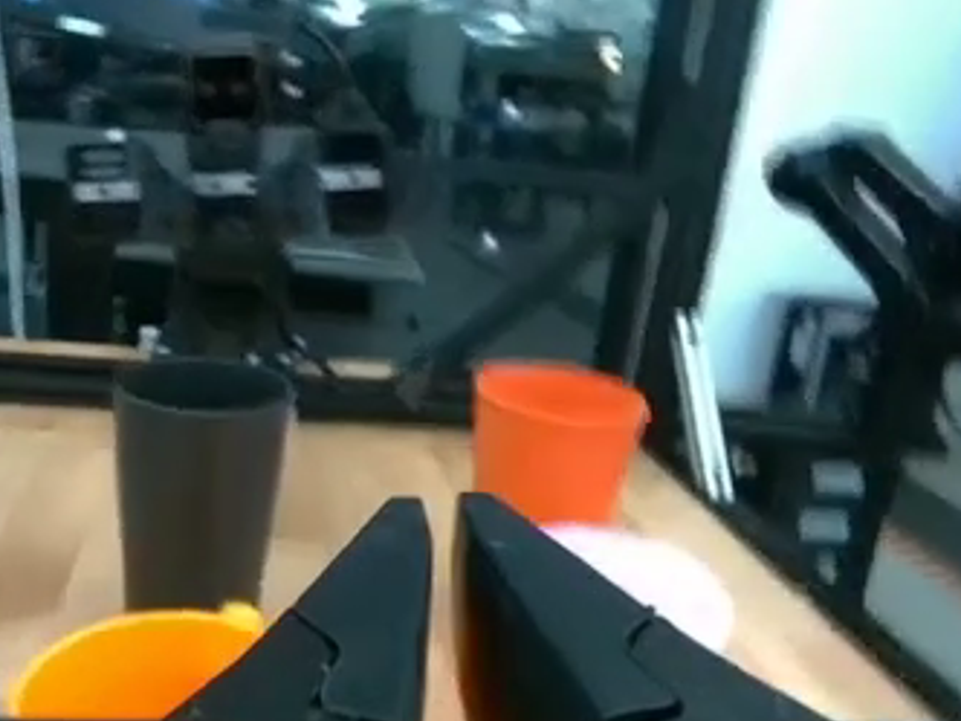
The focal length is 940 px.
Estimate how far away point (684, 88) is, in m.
0.73
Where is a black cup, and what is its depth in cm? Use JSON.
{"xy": [186, 528], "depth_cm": 39.4}
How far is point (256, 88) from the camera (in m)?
0.54
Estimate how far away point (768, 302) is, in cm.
336.6
